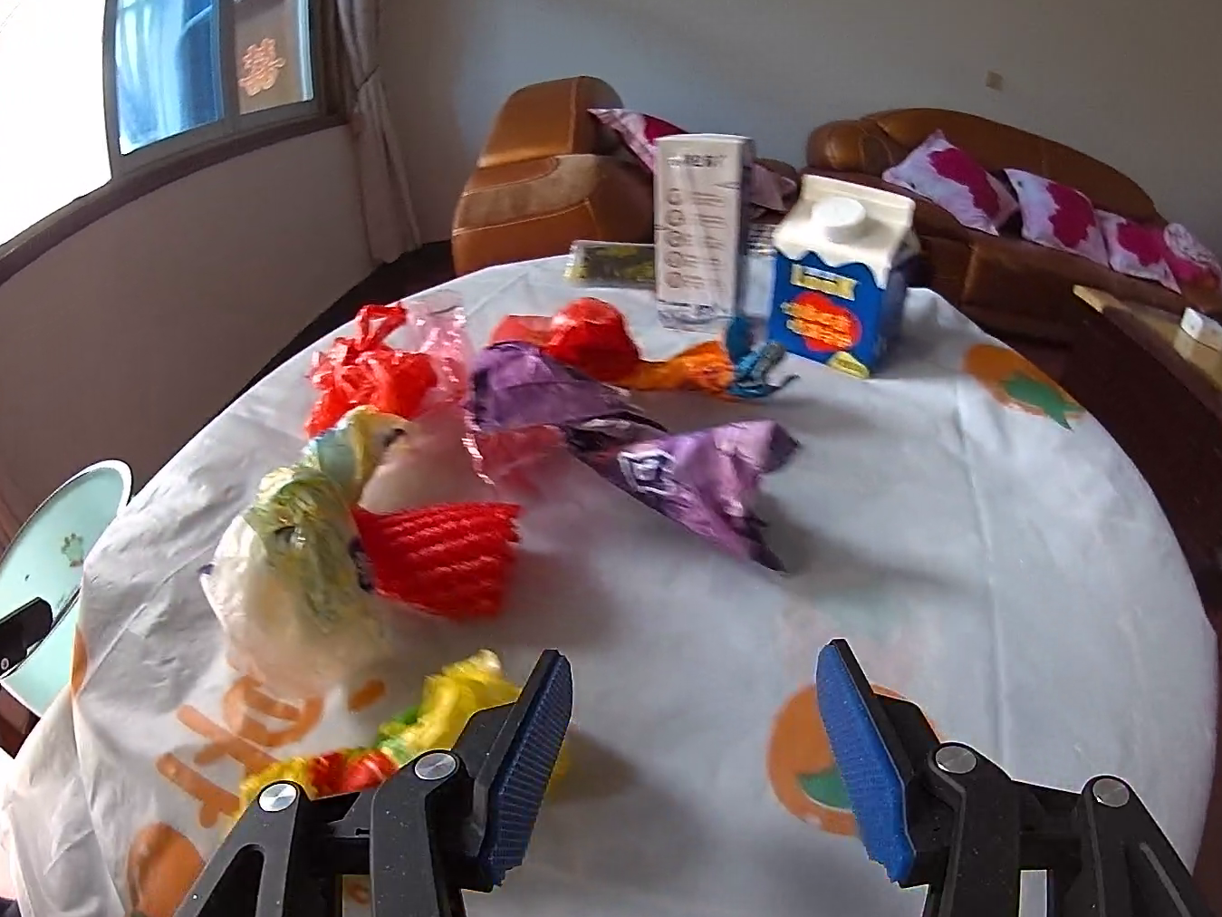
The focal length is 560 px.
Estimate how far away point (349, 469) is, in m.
0.189
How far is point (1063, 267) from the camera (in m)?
1.573
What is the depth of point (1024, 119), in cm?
194.0
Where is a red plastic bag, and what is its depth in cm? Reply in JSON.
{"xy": [360, 370], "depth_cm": 24.2}
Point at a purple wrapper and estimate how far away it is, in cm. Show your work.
Position in the image: (703, 476)
Edge pixels: (675, 521), (733, 423)
Size in the image = sqrt((733 - 675)^2 + (521 - 423)^2) = 114 px
Physical size: about 4.2 cm
Distance = focal length * physical size / size in the image = 560 * 4.2 / 114 = 20.6 cm
